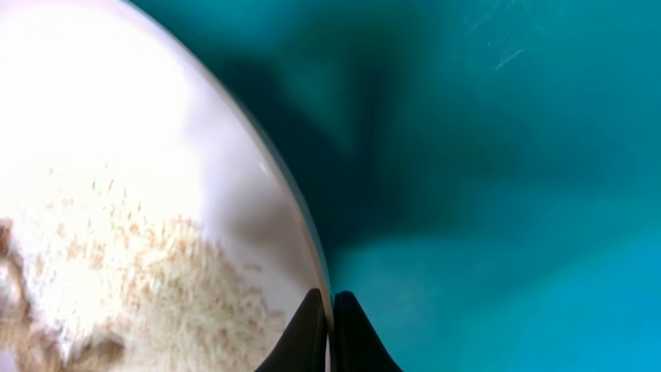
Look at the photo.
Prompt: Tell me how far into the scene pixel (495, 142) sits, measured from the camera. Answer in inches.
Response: Maybe 3.7in.

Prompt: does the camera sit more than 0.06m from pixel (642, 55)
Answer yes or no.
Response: yes

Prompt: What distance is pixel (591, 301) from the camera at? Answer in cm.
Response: The camera is 10.3cm from pixel (591, 301).

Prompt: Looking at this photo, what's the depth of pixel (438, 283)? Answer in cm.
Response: About 11.1cm from the camera.

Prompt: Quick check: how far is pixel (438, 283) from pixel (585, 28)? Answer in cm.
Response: They're about 8.1cm apart.

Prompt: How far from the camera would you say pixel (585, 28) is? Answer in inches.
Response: Looks like 3.2in.

